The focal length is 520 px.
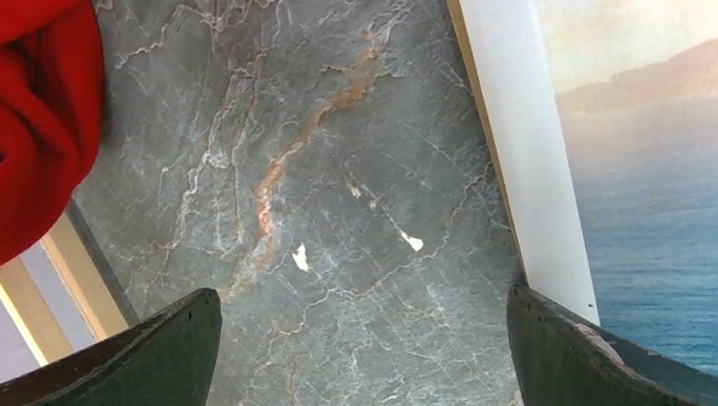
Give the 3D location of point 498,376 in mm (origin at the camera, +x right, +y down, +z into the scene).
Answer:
(44, 55, 161)

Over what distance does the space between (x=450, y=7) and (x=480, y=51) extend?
0.53 inches

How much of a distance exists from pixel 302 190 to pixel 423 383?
7.9cm

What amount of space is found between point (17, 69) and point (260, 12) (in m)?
0.097

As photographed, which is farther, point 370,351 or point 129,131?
point 129,131

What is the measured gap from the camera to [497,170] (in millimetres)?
137

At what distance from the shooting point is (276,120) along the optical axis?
0.567 ft

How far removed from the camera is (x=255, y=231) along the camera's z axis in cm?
19.6

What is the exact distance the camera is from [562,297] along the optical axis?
0.455 feet

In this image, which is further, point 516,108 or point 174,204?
point 174,204

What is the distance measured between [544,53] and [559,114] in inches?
0.56

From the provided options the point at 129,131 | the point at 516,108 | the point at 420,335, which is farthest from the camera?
the point at 129,131

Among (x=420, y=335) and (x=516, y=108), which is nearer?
(x=516, y=108)

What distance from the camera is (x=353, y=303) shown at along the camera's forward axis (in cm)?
18.3

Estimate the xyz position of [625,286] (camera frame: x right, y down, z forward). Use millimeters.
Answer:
(67, 21, 129)

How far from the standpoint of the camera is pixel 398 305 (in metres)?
0.172

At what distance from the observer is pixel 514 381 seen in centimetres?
15.8

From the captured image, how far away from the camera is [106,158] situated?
230 mm

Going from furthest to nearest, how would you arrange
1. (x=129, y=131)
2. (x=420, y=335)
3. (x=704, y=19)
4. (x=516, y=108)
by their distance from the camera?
(x=129, y=131), (x=420, y=335), (x=516, y=108), (x=704, y=19)

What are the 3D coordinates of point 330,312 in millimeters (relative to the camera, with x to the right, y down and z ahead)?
(-10, 40, 190)

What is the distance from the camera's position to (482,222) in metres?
0.146

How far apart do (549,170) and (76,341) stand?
0.227 meters

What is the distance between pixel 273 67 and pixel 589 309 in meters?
0.117
